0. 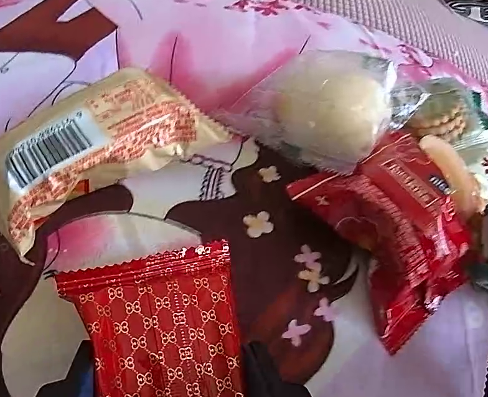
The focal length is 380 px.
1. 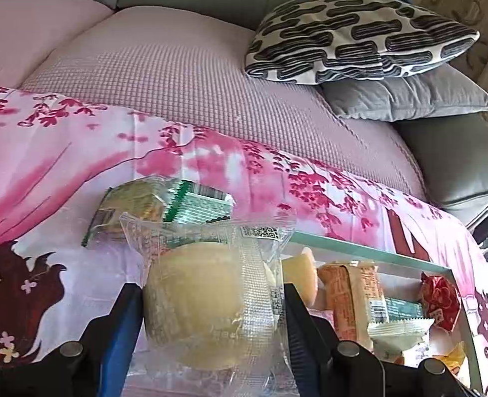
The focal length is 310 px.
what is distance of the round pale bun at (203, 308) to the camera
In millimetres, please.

94

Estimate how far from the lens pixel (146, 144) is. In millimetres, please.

300

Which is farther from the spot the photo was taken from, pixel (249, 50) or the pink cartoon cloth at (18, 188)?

pixel (249, 50)

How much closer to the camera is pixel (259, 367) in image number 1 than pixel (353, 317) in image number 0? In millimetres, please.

55

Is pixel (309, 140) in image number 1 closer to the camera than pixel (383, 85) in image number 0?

Nope

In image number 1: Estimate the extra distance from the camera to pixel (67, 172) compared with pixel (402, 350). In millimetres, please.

97

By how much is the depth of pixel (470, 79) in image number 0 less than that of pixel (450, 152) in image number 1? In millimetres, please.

208

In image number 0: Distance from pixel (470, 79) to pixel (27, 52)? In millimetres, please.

378

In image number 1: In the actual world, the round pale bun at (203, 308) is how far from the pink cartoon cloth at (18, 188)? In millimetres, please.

215

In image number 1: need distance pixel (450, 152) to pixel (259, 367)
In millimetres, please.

627

